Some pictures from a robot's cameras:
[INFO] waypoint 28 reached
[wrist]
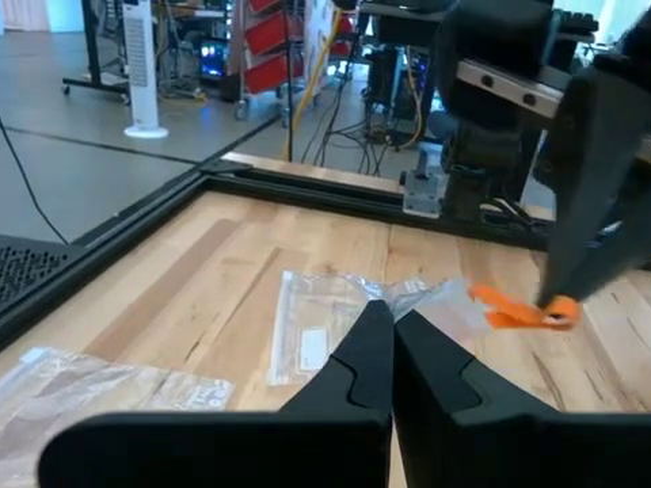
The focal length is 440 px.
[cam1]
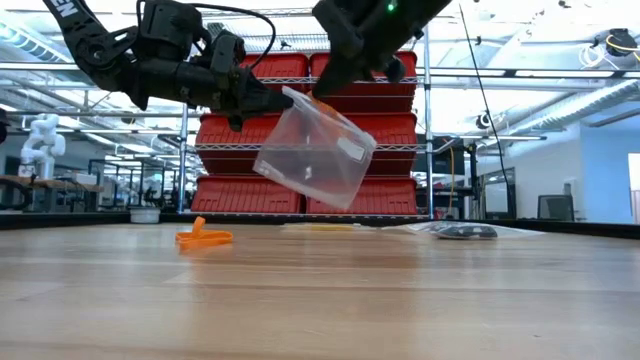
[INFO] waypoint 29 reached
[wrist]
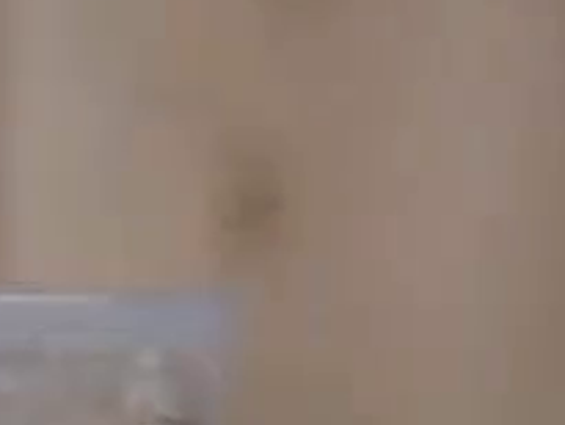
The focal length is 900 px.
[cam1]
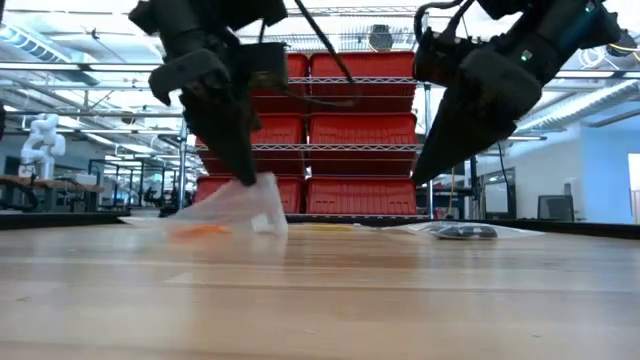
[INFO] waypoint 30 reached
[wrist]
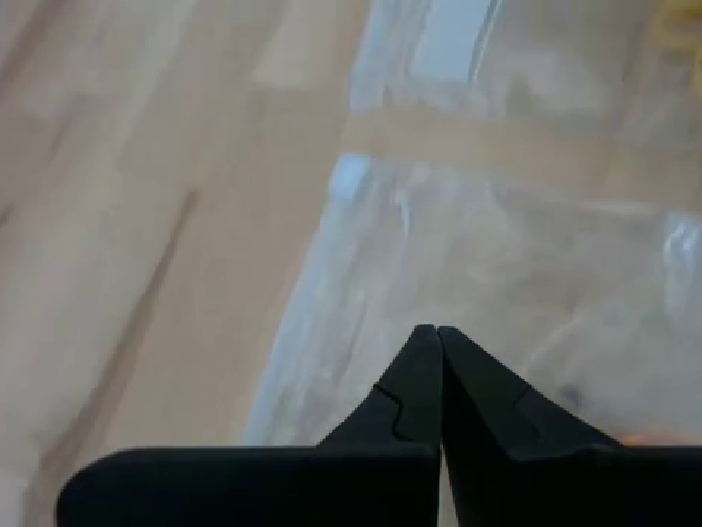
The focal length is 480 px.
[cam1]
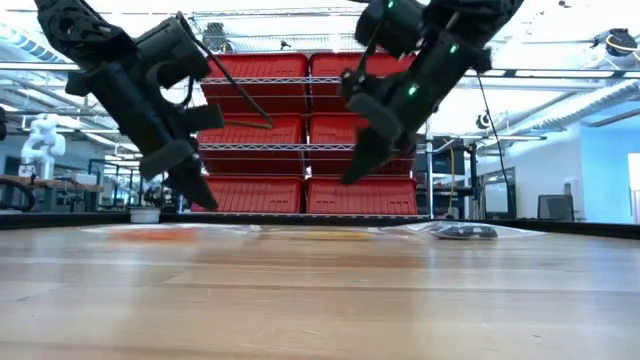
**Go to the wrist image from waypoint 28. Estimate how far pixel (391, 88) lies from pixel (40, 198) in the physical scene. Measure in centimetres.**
248.9 centimeters

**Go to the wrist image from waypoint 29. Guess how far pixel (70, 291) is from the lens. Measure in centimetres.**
17.4 centimeters

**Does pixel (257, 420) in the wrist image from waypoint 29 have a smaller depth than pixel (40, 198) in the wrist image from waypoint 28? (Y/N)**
Y

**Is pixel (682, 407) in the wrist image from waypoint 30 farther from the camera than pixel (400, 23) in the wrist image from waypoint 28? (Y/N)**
N

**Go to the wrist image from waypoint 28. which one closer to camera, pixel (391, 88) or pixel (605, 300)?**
Pixel (605, 300)

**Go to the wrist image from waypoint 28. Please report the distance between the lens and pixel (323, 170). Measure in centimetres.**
75.8 centimeters

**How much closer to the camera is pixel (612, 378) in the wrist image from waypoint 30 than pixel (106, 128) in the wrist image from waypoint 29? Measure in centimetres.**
6.6 centimeters

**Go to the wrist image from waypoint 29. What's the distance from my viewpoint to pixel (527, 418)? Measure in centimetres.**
18.2 centimeters

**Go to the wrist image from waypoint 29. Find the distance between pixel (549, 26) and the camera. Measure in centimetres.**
19.8 centimeters

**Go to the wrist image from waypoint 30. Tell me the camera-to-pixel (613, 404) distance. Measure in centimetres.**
11.4 centimeters

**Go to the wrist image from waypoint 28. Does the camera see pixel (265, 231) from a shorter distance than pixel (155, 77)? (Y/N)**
Y

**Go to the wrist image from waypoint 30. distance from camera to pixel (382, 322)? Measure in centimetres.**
13.8 centimeters

